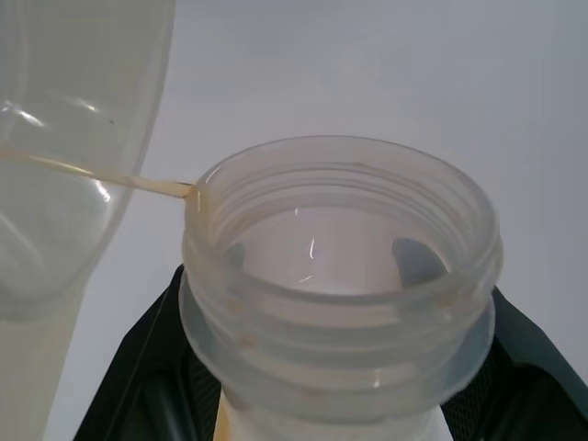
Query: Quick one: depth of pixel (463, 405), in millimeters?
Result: It's roughly 68 mm from the lens.
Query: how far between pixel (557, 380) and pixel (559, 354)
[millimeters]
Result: That's roughly 8 mm.
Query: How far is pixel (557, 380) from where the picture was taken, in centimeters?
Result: Roughly 6.0 cm.
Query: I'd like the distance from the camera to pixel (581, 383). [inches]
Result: Maybe 2.4 in.
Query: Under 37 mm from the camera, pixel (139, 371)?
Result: no
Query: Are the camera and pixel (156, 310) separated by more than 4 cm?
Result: yes
